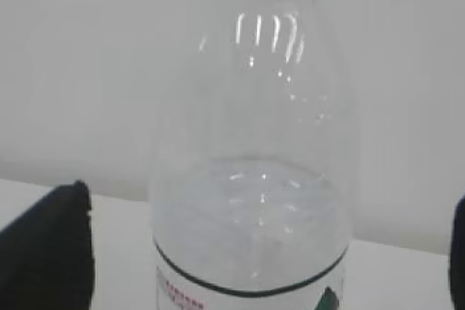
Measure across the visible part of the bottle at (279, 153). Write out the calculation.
Actual size ~ 12.7 cm
Endpoints: (156, 153), (357, 153)
Size in the image = 357 - 156 = 201 px
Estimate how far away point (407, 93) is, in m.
0.36
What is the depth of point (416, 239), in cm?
39.6
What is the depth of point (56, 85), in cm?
40.6
